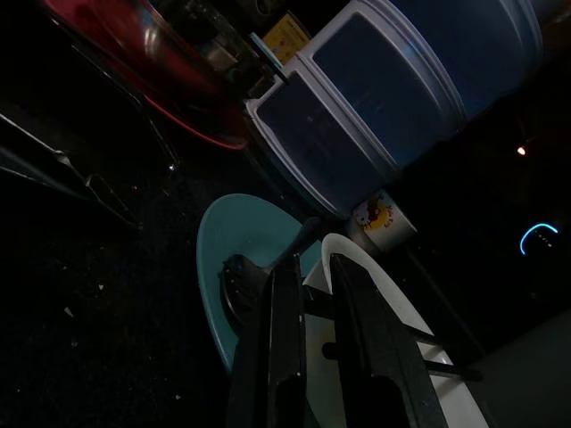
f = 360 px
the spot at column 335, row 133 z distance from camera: 44.3 centimetres
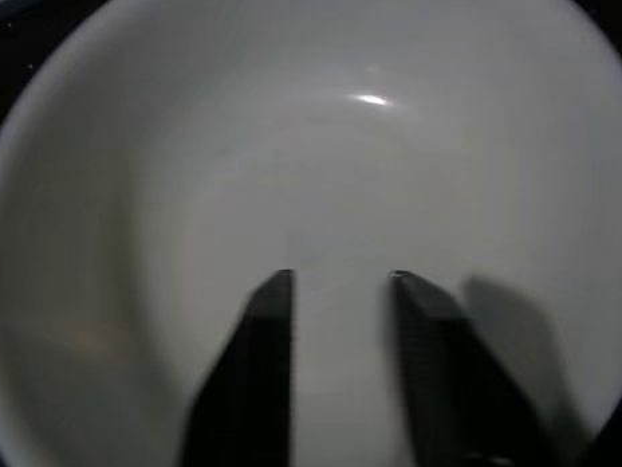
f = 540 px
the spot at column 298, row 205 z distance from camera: 15.8 centimetres
